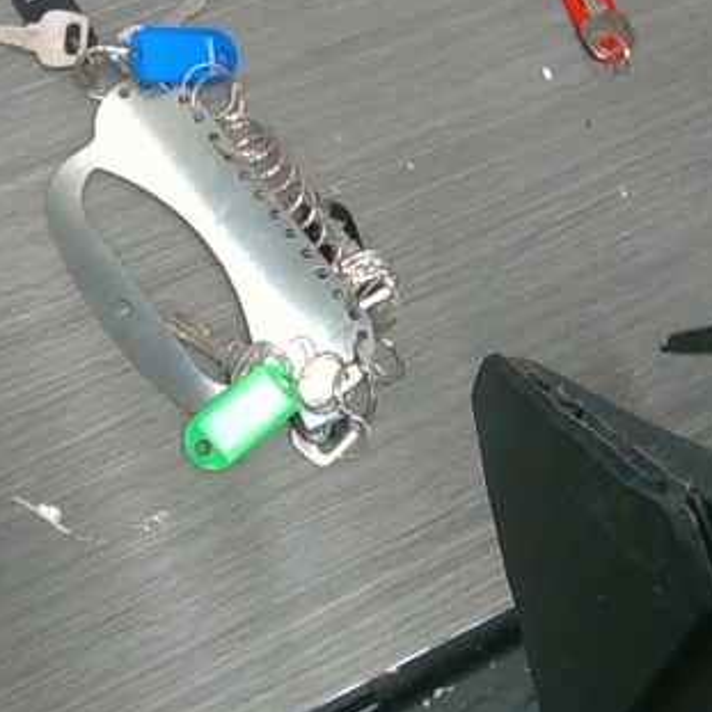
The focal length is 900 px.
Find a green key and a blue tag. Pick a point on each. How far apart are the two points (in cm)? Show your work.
Green key: at (257, 404), depth ≈ 33.1 cm
Blue tag: at (165, 53), depth ≈ 35.6 cm
Gap in the image plane ≈ 14.0 cm
Depth gap = 35.6 - 33.1 = 2.5 cm
Total distance = √(gap in the image plane² + depth gap²) = √(14.0² + 2.5²) = 14.2 cm
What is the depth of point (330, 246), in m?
0.36
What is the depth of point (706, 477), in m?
0.09
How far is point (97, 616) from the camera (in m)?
0.31
